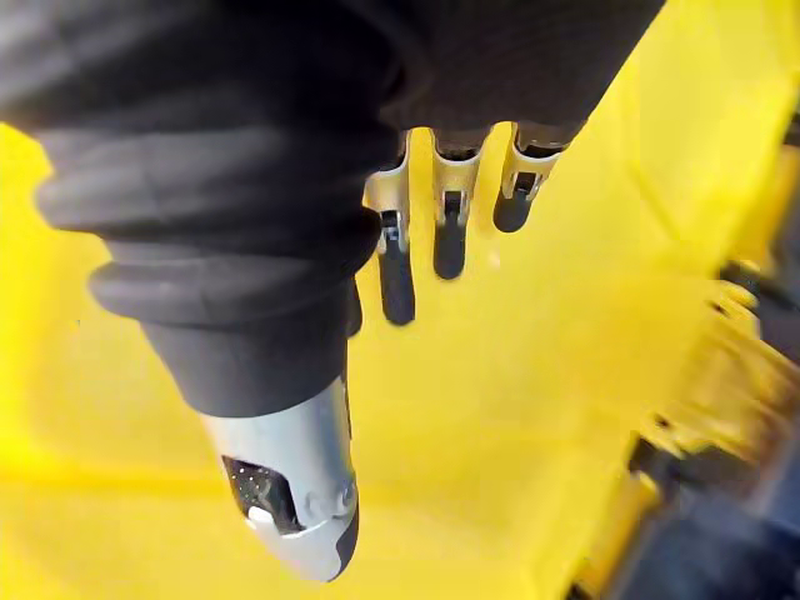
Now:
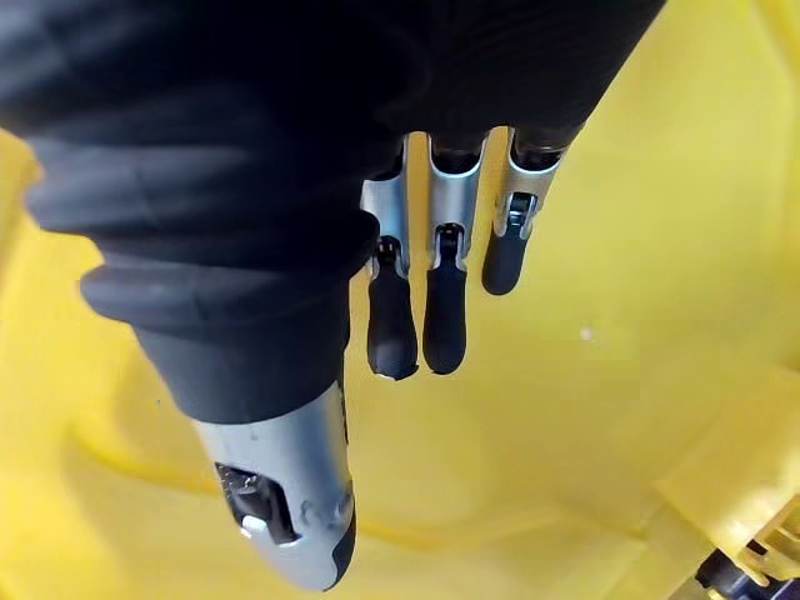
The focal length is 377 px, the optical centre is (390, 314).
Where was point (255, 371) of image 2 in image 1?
on the gripper
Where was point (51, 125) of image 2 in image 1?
on the gripper
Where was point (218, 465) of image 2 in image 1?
on the gripper
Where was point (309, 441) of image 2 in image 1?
on the gripper
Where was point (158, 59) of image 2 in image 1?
on the gripper
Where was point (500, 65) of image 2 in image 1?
on the gripper
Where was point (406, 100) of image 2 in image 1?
on the gripper
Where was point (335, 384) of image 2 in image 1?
on the gripper
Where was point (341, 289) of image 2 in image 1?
on the gripper
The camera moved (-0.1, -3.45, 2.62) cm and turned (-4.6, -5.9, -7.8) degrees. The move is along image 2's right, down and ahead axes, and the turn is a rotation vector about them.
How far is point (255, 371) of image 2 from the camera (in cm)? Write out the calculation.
Same point in image 1: it moves with the camera, so can't triangulate
Depth by eye ≈ 6.2 cm
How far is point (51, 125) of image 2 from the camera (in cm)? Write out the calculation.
Same point in image 1: it moves with the camera, so can't triangulate
Depth by eye ≈ 4.6 cm
